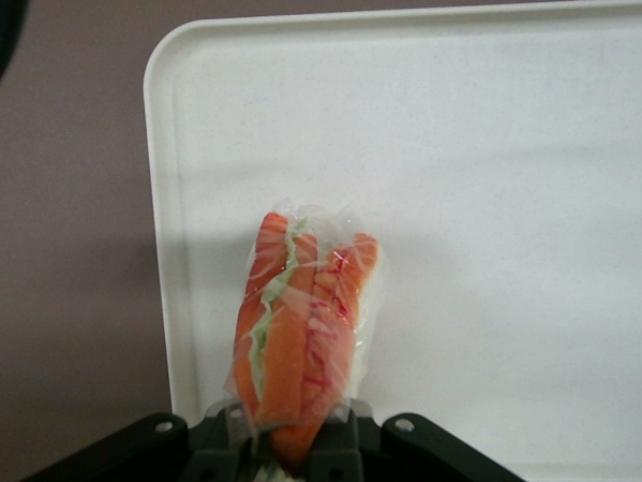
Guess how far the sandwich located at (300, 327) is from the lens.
Measured from the camera, the sandwich located at (300, 327) is 120 millimeters away.
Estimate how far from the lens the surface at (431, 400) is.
The depth of the surface at (431, 400) is 236 millimeters.
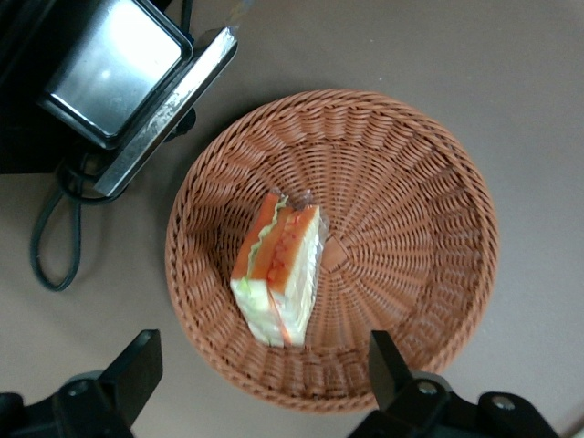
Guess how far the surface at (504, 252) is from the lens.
Measured from the camera, the surface at (504, 252) is 374 millimeters away.
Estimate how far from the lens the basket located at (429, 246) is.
The depth of the basket located at (429, 246) is 352 millimeters.
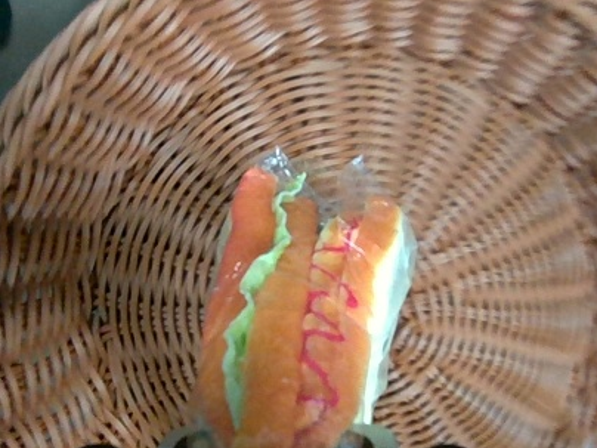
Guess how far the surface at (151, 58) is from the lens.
Measured from the camera, the surface at (151, 58) is 206 millimeters away.
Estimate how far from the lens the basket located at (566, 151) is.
The depth of the basket located at (566, 151) is 235 millimeters.
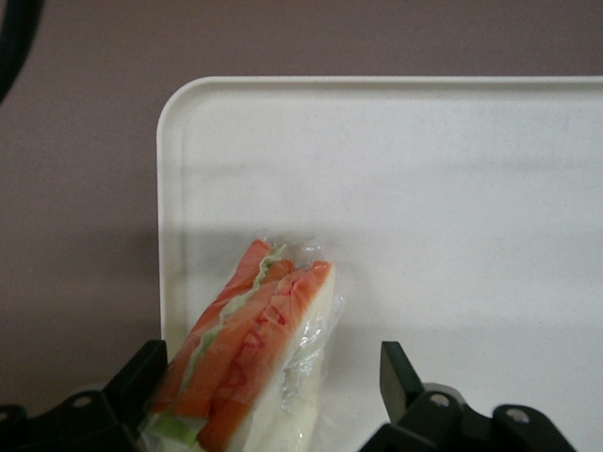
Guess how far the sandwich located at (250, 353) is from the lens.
Measured from the camera, the sandwich located at (250, 353) is 139 millimeters away.
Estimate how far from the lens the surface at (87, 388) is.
The depth of the surface at (87, 388) is 244 millimeters.
